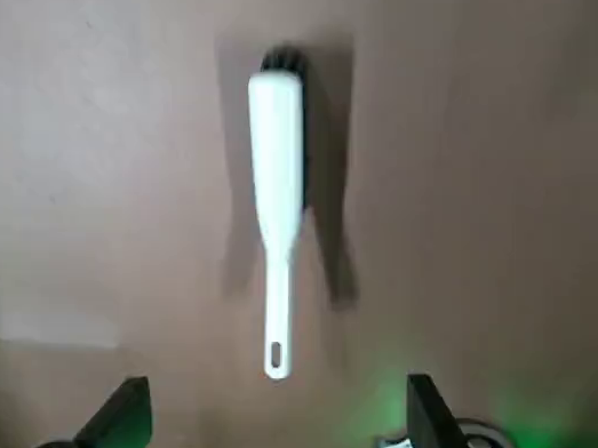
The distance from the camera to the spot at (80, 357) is 58.6 cm.
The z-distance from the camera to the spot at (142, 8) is 34.7 cm.
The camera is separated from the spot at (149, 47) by 36.2 cm.
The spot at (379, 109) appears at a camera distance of 36.4 cm.
